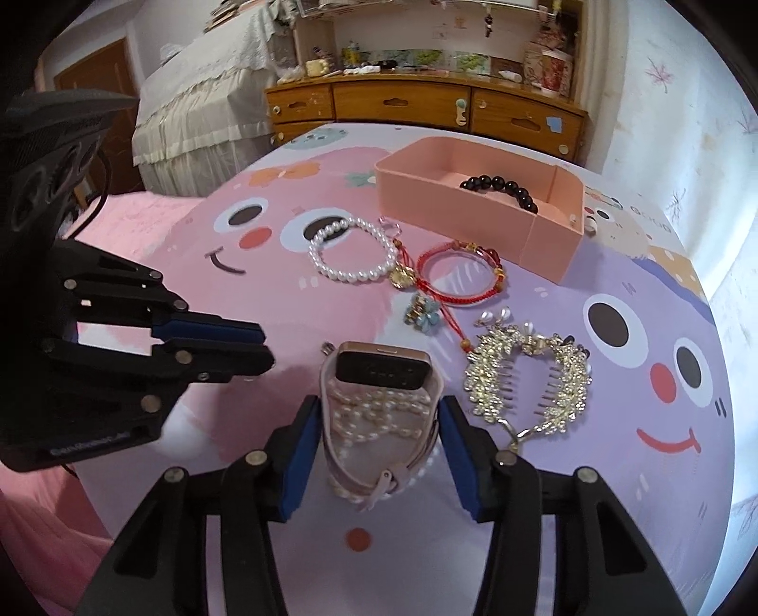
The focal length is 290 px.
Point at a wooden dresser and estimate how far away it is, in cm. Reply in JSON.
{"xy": [493, 107], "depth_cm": 62.1}
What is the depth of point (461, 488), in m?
0.080
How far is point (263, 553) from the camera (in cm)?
4.3
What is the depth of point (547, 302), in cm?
18.2
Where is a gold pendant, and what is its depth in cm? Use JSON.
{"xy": [401, 276], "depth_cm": 19.7}
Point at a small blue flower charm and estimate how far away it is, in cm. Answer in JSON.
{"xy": [422, 313], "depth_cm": 17.2}
